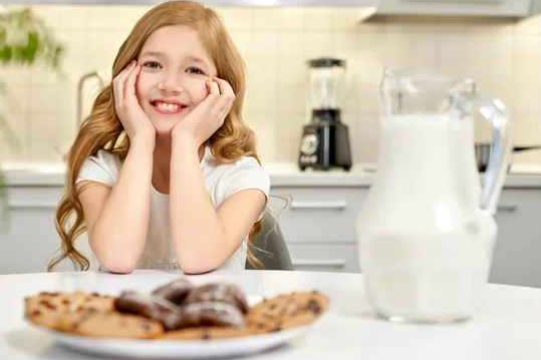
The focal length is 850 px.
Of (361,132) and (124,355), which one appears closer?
(124,355)

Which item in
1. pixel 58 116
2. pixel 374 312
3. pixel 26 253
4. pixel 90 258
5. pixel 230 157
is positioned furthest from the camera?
pixel 58 116

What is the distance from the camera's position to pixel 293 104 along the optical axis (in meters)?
3.44

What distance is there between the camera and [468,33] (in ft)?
11.4

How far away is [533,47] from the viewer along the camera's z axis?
3.49m

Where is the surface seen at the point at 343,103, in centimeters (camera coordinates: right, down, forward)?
(29, -30, 341)

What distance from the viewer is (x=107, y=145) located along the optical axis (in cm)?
176

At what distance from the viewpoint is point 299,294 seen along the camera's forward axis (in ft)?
2.57

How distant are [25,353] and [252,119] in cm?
276

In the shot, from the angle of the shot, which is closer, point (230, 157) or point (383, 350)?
point (383, 350)

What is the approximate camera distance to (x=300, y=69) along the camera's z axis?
11.3ft

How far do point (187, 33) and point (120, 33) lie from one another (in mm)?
1783

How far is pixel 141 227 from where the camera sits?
1.38m

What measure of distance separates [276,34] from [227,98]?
1880 millimetres

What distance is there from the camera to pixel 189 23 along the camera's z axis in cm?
169

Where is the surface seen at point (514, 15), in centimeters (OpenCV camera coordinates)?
(92, -62, 323)

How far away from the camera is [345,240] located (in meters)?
2.90

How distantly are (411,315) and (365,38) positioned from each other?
2700 millimetres

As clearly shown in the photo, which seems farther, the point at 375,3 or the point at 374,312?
the point at 375,3

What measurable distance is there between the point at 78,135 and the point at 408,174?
1014 millimetres

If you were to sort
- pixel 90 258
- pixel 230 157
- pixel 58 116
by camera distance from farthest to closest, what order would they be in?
pixel 58 116
pixel 90 258
pixel 230 157

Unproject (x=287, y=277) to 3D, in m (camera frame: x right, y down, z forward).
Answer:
(0.02, 0.14, 1.19)

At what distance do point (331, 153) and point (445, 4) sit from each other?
697 millimetres
